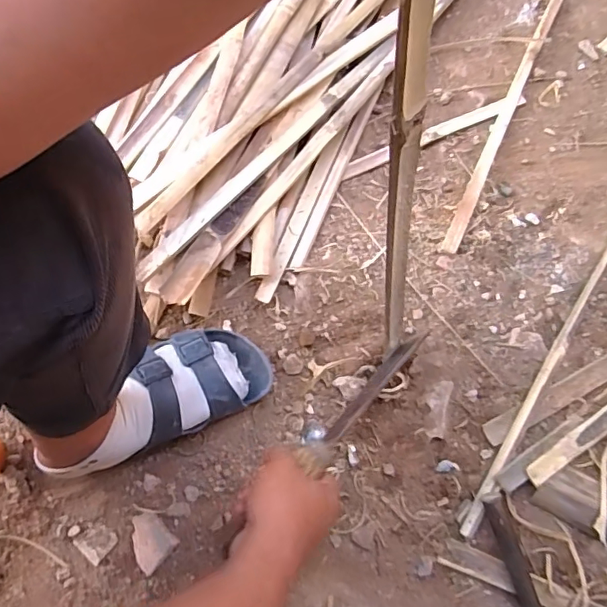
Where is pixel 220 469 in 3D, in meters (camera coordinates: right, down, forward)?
(-0.097, 0.192, 0.607)

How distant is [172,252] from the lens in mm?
601

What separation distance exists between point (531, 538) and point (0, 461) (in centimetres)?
62.1

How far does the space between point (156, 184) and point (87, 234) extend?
38.4 centimetres

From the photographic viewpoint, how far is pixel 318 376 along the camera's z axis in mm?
644

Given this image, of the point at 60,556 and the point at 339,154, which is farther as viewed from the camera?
the point at 339,154

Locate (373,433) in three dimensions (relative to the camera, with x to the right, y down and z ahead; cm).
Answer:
(8.3, 15.5, 63.3)

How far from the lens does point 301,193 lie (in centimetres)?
69.4

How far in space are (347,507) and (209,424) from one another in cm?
18.9

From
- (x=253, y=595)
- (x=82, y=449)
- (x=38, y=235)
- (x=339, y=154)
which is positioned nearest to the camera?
(x=38, y=235)

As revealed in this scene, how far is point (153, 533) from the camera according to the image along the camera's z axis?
583mm

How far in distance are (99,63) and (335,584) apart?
0.580 metres

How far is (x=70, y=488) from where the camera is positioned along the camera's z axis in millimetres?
599

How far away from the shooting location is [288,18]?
72.0cm

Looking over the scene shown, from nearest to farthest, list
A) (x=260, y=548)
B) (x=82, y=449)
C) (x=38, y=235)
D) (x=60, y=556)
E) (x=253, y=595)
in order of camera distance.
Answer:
(x=38, y=235) < (x=253, y=595) < (x=260, y=548) < (x=82, y=449) < (x=60, y=556)

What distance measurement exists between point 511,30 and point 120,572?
2.998 ft

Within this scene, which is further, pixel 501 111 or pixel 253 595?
pixel 501 111

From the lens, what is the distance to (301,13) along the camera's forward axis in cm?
73.0

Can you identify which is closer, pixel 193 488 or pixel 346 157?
pixel 193 488

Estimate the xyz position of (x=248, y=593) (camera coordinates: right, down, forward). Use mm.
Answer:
(-34, 181, 330)

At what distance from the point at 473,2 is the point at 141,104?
1.783 ft

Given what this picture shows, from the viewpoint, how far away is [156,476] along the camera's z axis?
604 mm

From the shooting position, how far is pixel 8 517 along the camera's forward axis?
0.585 m
